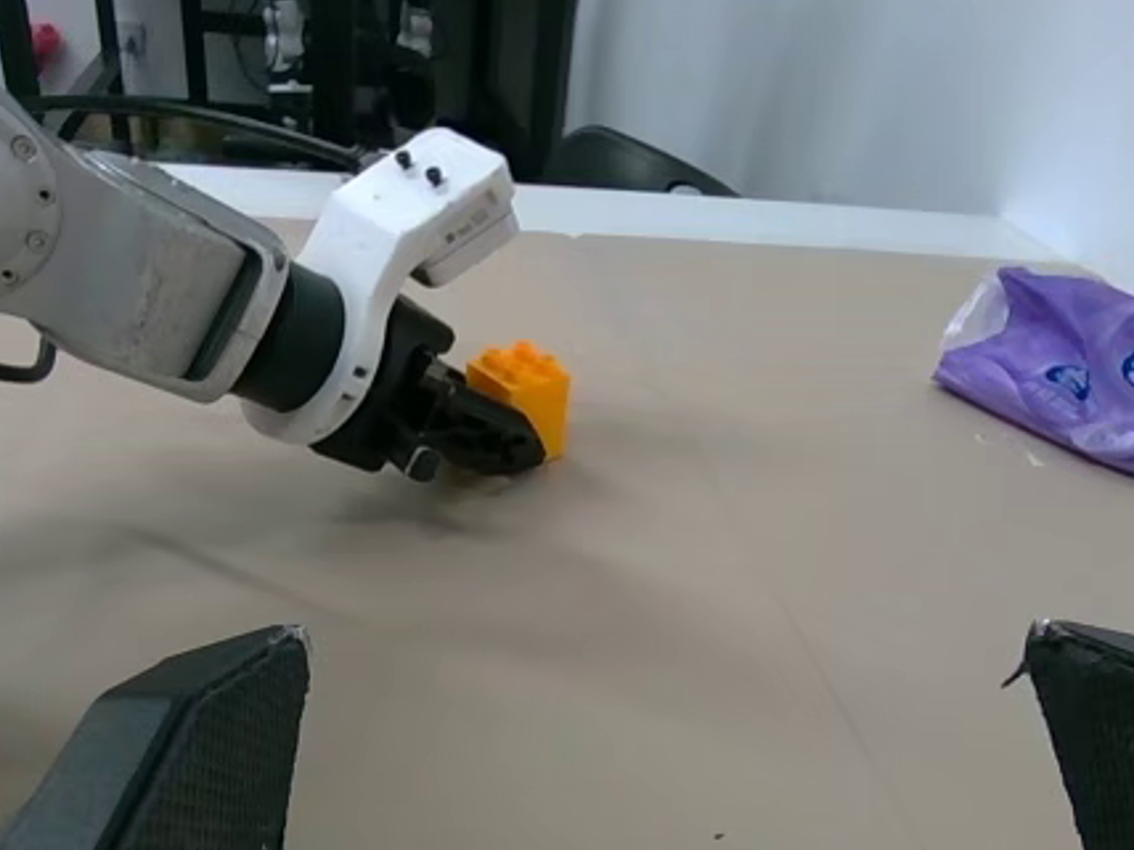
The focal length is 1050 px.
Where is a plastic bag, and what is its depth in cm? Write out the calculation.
Location: (1074, 358)
Opposite edges: (1058, 440), (1125, 294)
Apparent span = sqrt((1125 - 1058)^2 + (440 - 294)^2) = 161 px
Physical span: about 7.7 cm
Distance = focal length * physical span / apparent span = 1050 * 7.7 / 161 = 50.2 cm
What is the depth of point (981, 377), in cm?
52.1
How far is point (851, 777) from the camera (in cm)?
30.6
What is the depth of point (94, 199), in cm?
26.9
